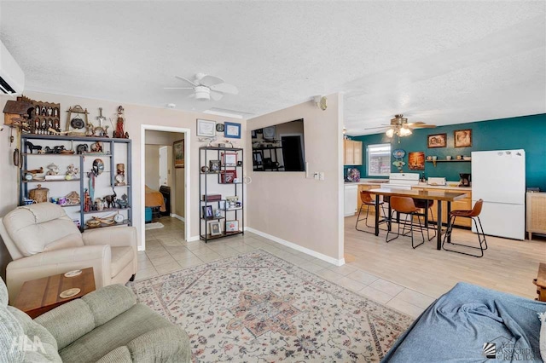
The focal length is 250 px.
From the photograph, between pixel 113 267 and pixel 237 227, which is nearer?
pixel 113 267

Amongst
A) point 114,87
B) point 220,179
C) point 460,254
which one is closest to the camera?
point 114,87

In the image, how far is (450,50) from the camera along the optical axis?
87.7 inches

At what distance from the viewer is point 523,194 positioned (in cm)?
452

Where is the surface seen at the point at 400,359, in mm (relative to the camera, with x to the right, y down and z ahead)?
(539, 751, 1048)

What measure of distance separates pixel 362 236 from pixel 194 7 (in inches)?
180

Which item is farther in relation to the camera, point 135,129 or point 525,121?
point 525,121

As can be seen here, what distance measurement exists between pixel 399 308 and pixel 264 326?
132 cm

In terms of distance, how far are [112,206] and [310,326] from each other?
3.31 metres

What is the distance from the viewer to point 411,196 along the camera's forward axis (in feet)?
14.1

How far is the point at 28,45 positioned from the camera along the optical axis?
2.13 meters

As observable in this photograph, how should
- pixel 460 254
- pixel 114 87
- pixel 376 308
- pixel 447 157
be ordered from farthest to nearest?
pixel 447 157 > pixel 460 254 > pixel 114 87 > pixel 376 308

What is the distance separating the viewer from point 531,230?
460 centimetres

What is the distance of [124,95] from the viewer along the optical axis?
11.6 feet

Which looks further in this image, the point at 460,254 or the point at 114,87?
the point at 460,254

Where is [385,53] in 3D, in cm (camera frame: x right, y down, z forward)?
(103, -118, 228)

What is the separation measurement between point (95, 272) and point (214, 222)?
259 cm

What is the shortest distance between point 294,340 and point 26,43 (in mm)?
3313

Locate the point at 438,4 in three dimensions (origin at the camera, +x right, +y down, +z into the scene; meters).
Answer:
(1.08, -1.15, 1.61)

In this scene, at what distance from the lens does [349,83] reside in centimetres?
308

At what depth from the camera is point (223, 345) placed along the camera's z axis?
190 centimetres

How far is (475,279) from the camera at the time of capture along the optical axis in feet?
9.94

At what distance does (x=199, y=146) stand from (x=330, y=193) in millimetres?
2630
